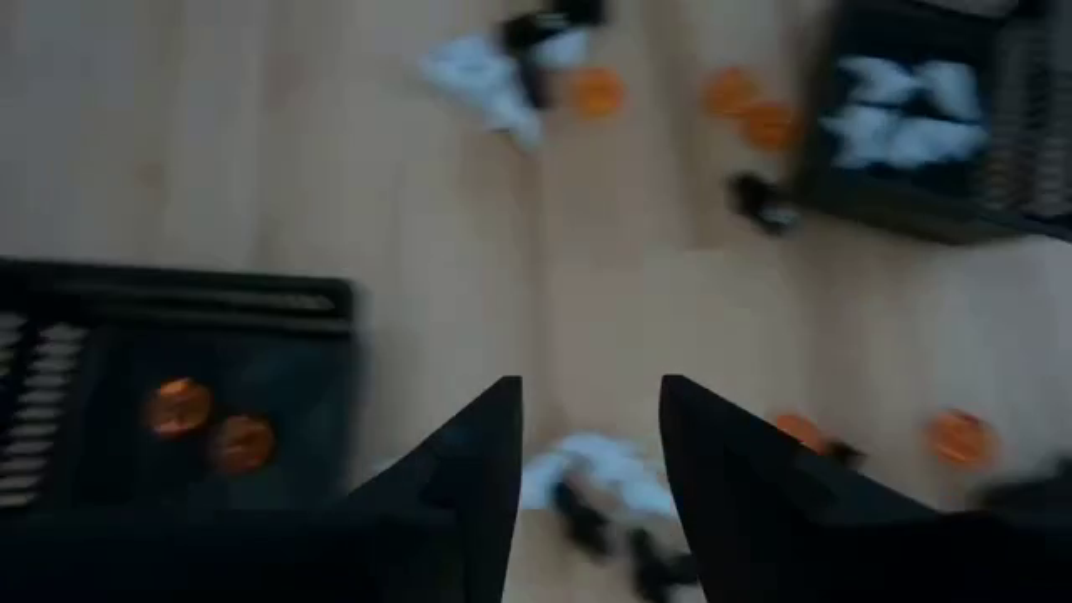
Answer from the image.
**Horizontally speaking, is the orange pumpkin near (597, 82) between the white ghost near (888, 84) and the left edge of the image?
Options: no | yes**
yes

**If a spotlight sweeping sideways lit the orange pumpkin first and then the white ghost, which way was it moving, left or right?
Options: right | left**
right

